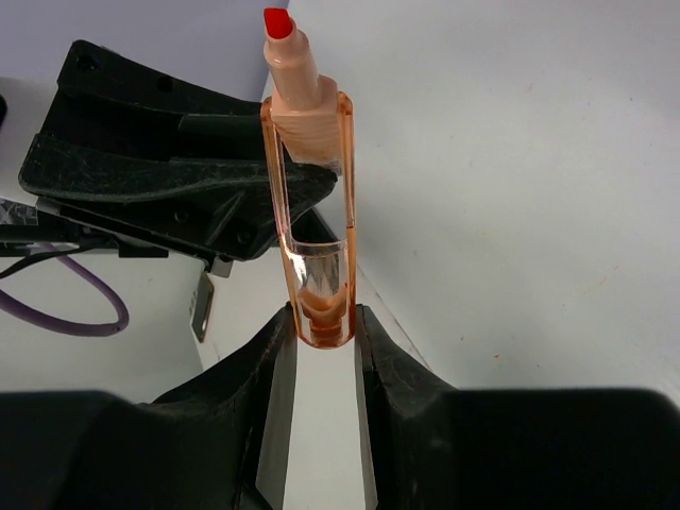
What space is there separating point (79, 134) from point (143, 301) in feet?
2.84

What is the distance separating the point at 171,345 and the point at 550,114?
1.01 metres

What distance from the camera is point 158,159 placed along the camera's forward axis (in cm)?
18.0

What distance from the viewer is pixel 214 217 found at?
189mm

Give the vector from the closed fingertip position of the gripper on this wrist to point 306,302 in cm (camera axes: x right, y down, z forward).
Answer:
(-0.7, -0.4, -0.7)

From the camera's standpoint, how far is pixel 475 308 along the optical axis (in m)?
0.37

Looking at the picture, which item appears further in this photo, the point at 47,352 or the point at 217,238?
the point at 47,352

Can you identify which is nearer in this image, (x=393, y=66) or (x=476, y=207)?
(x=476, y=207)

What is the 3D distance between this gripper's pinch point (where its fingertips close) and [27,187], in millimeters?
128

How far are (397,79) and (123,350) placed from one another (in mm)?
900

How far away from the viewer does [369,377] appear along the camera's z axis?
3.43 inches

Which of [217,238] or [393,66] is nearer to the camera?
[217,238]

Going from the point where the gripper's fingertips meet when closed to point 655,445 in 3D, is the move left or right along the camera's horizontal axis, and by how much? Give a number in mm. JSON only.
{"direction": "right", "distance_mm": 28}

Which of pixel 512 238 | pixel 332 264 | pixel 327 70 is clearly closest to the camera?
pixel 332 264

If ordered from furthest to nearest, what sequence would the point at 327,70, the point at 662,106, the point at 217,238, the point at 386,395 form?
the point at 327,70 > the point at 662,106 > the point at 217,238 > the point at 386,395

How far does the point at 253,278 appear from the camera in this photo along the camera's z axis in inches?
30.27

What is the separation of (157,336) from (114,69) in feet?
3.17

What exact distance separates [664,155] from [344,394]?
1.378ft

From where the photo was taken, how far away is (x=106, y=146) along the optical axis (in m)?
0.18

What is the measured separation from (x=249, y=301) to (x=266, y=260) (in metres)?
0.11

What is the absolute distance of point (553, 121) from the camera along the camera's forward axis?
1.027 ft

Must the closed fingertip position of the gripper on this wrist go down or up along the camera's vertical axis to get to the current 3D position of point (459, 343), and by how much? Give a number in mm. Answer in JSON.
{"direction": "down", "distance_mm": 60}

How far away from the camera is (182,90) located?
17.3cm

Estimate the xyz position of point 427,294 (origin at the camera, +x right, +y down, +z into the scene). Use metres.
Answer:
(0.086, 0.037, 0.421)

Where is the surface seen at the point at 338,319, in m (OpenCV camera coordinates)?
(-0.001, 0.021, 0.147)

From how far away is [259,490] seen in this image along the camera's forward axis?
3.13 inches

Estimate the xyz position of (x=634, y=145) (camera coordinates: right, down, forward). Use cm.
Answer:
(19.0, -7.4, 26.9)
